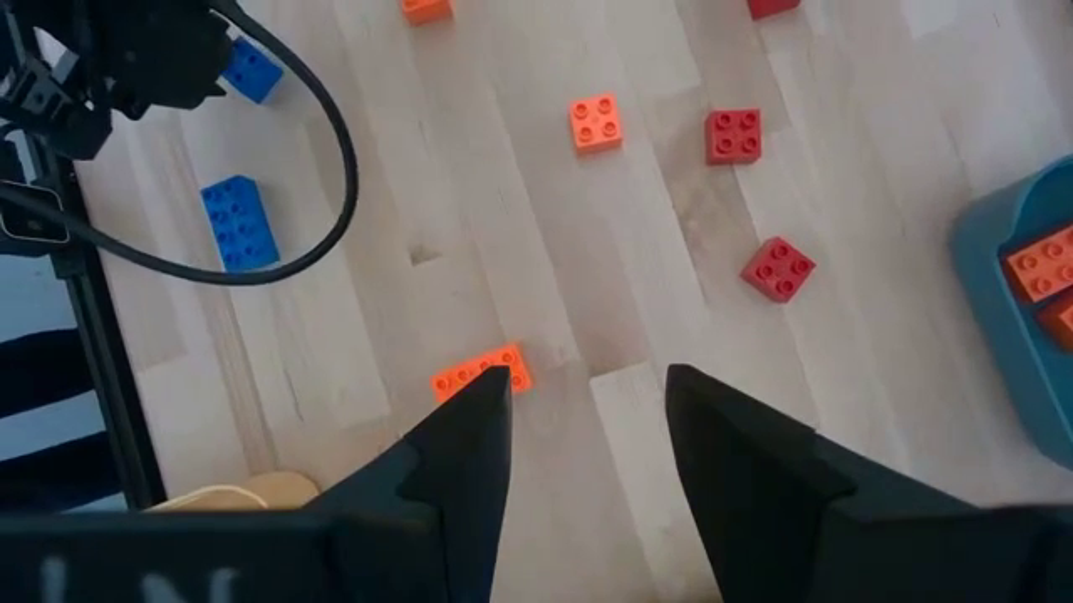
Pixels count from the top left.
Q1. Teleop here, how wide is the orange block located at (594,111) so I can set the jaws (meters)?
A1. 0.031 m

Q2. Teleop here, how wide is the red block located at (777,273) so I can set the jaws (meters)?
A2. 0.034 m

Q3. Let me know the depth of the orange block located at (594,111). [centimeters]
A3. 36.4 cm

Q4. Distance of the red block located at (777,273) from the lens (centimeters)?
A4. 35.4 cm

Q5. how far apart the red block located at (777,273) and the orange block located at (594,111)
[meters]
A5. 0.162 m

